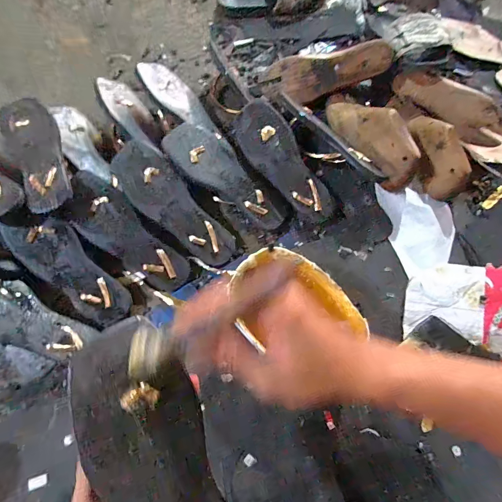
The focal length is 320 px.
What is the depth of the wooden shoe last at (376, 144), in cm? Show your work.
Endpoints: (331, 96), (409, 183)
Real size ≈ 20.7 cm
Size in the image = √((409 − 331)² + (183 − 96)²) = 117 px
Distance = focal length × real size ÷ size in the image = 320 × 20.7 ÷ 117 = 56.6 cm
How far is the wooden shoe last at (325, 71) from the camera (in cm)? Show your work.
Endpoints: (258, 84), (393, 56)
Real size ≈ 26.6 cm
Size in the image = √((393 − 258)² + (84 − 56)²) = 138 px
Distance = focal length × real size ÷ size in the image = 320 × 26.6 ÷ 138 = 61.7 cm
